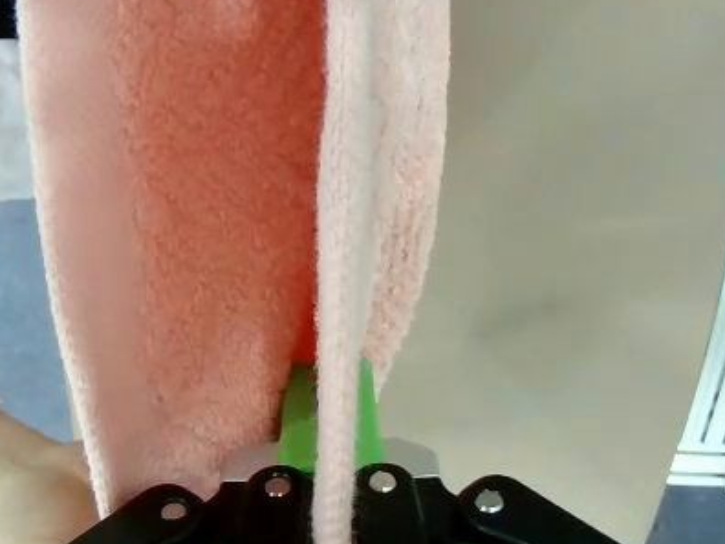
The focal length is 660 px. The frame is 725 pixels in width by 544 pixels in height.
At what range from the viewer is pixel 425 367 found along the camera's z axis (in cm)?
55.9

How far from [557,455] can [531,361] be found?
0.322 ft

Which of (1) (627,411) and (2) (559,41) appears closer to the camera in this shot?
(2) (559,41)

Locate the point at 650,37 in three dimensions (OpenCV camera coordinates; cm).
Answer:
(21.6, -17.0, 44.0)

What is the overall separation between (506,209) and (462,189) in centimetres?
3.8

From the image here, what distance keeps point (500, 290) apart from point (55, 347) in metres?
1.549

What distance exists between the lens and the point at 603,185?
1.585 ft

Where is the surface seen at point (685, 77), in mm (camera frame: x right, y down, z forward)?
(245, -142, 444)

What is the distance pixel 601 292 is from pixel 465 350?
12.1 cm

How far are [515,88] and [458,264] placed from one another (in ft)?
0.474

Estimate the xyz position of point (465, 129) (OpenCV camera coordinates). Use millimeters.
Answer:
(79, -107, 488)

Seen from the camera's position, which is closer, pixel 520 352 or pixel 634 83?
pixel 634 83

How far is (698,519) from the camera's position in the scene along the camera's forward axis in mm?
1640

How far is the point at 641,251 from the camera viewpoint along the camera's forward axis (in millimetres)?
493

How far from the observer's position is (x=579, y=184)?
19.14 inches

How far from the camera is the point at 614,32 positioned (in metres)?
0.444

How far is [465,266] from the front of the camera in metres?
0.524

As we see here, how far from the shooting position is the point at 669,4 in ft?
1.408

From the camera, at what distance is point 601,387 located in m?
0.536

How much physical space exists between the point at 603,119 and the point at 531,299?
0.500 feet
